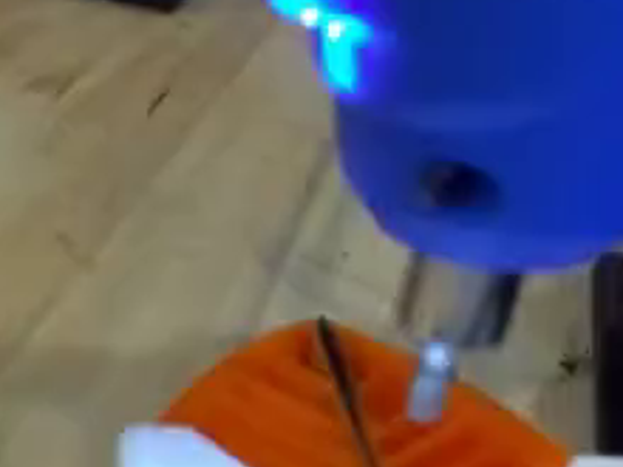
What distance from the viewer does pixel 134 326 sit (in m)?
0.47

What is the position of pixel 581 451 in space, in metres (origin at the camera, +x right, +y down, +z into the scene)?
(0.111, 0.093, 0.470)

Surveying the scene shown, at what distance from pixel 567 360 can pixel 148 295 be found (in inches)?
7.96

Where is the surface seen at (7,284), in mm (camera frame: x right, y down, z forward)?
(-142, 23, 471)

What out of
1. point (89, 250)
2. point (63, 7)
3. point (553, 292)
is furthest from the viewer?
point (63, 7)

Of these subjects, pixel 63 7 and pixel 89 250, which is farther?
pixel 63 7

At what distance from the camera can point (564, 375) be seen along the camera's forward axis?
1.700 ft

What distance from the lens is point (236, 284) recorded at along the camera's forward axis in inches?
20.43

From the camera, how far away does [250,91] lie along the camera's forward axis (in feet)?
2.41

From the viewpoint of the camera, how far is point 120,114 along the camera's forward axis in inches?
25.95

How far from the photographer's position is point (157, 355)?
45.3cm

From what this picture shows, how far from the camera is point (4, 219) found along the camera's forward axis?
1.706 feet

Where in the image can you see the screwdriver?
[437,355]

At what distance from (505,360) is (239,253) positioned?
13.9cm

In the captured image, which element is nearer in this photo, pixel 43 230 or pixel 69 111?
pixel 43 230

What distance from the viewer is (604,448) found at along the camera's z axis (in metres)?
0.47

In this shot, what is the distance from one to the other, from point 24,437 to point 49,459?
0.61 inches

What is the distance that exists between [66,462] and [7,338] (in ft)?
0.27
